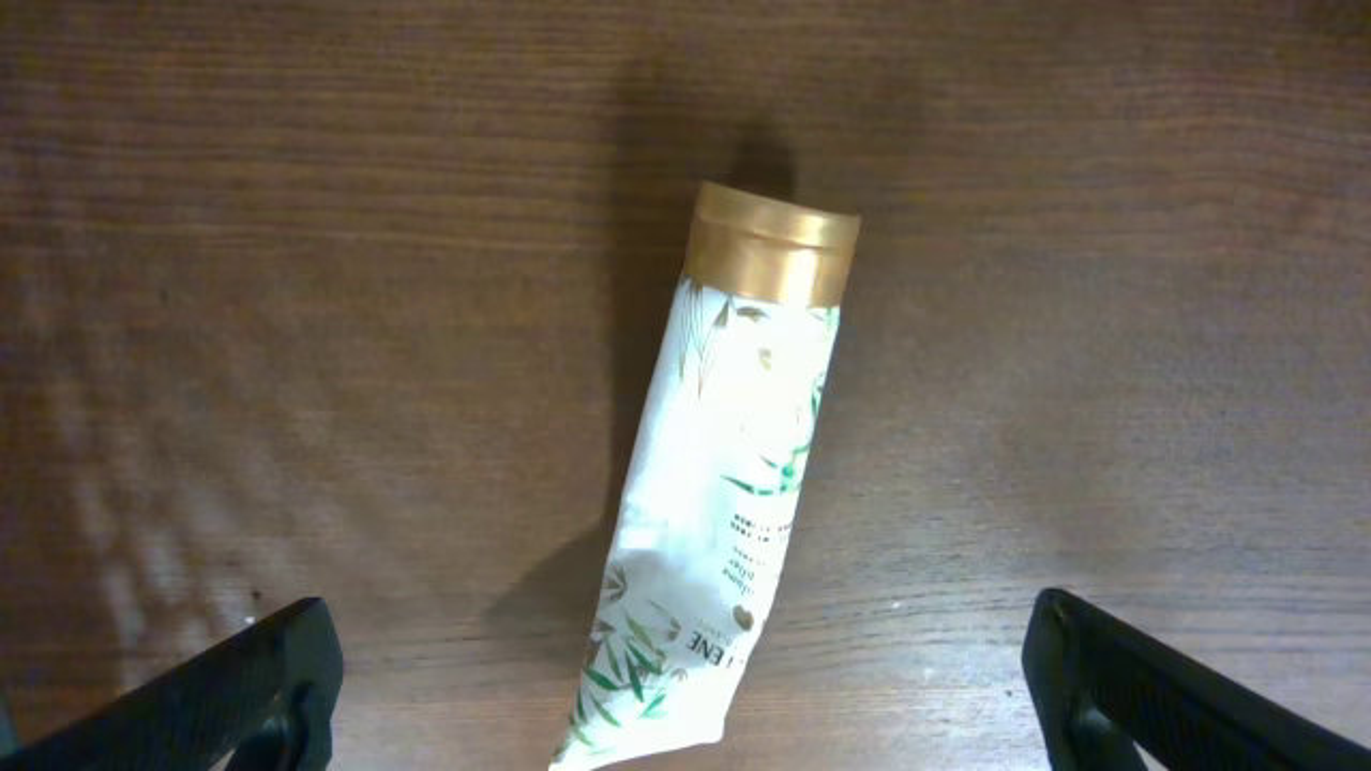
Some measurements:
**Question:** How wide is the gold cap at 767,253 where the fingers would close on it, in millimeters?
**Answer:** 26 millimeters

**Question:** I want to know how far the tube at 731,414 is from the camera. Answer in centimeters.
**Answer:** 20.1 centimeters

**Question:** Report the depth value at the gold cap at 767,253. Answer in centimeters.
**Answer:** 18.3 centimeters

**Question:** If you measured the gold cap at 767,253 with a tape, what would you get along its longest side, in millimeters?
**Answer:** 45 millimeters

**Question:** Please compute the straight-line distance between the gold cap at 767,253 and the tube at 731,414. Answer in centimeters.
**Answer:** 4.7 centimeters

